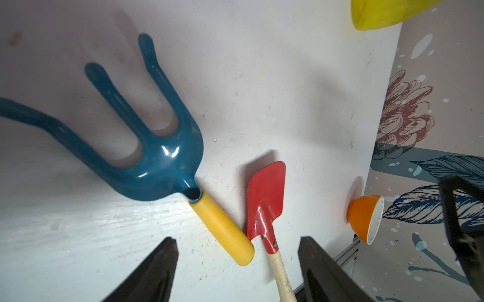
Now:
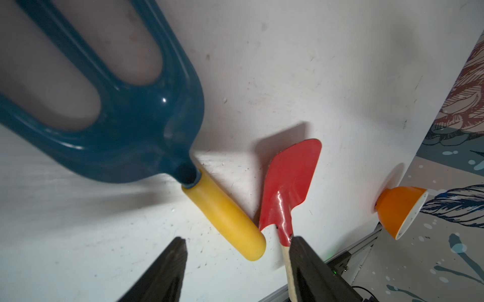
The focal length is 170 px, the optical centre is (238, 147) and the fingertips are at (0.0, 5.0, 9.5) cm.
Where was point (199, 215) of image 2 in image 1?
[200, 228]
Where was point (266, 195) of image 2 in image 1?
[250, 209]
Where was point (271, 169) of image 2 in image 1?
[251, 187]
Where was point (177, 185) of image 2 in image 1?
[185, 203]
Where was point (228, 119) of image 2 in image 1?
[218, 152]
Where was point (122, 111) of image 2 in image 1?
[153, 153]
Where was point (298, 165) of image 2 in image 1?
[271, 183]
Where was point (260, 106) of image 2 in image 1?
[239, 142]
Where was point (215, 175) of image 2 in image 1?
[211, 194]
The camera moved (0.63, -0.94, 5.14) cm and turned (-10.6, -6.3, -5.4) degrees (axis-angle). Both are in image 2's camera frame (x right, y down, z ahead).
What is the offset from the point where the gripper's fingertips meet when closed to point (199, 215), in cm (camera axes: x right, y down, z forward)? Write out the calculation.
Match in image 1: (200, 228)
Lens distortion: small, but non-square pixels can throw off triangulation
Depth ≈ 13.2 cm
Right of the camera ≈ -3.1 cm
Down from the camera ≈ 5.0 cm
From the fingertips = (right, down, depth) - fingertips = (-3.1, 5.0, 13.2) - (0.0, 5.0, 9.5) = (-3.1, 0.0, 3.7) cm
Between the fingers? no
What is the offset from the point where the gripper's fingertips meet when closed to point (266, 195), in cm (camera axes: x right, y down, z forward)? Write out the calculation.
Match in image 1: (250, 209)
Lens distortion: small, but non-square pixels can throw off triangulation
Depth ≈ 14.8 cm
Right of the camera ≈ 2.4 cm
Down from the camera ≈ 3.9 cm
From the fingertips = (right, down, depth) - fingertips = (2.4, 3.9, 14.8) - (0.0, 5.0, 9.5) = (2.4, -1.1, 5.3) cm
Between the fingers? no
